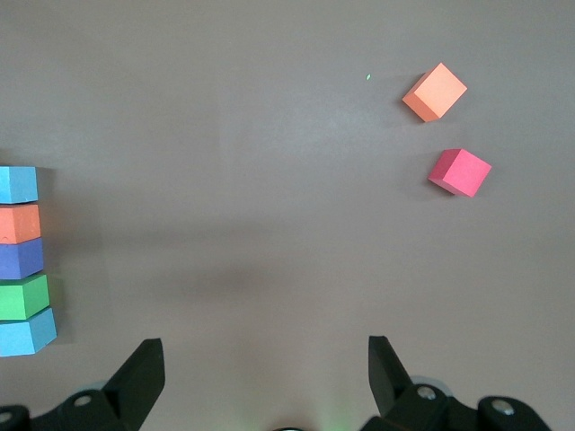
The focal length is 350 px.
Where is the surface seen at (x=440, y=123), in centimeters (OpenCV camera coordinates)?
(26.8, -16.6, 61.5)

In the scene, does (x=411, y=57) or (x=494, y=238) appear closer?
(x=411, y=57)

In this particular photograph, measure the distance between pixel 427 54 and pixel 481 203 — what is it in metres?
0.28

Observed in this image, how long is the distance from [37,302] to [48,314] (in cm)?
3.8

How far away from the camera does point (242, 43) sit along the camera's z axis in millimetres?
587

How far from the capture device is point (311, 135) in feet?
2.01

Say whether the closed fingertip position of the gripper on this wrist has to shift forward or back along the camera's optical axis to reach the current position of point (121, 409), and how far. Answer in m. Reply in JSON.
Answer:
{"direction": "back", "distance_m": 0.049}

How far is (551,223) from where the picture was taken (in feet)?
2.12

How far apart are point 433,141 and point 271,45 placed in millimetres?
329

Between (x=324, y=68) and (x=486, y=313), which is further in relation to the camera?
(x=486, y=313)

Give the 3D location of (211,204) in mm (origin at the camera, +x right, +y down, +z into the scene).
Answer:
(-141, -23, 626)

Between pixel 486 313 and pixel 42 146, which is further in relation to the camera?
pixel 486 313

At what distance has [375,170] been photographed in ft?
2.05

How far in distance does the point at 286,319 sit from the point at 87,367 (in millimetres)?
398

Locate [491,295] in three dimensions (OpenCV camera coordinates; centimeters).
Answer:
(39.0, 15.2, 66.5)

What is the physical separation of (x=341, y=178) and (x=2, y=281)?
610 millimetres

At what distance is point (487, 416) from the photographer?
94 mm

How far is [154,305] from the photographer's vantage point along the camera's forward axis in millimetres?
652

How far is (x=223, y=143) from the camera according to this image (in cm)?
61.1

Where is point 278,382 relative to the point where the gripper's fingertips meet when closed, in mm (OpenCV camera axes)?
(-10, 268, 519)

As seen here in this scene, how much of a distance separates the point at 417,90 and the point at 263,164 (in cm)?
28.0

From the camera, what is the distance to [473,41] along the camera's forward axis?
595 mm

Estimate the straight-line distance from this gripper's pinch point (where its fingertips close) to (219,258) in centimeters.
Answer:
49.2

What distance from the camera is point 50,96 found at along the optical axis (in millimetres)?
592

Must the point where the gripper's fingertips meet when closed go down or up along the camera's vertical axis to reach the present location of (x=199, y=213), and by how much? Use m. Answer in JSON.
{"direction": "up", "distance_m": 0.066}
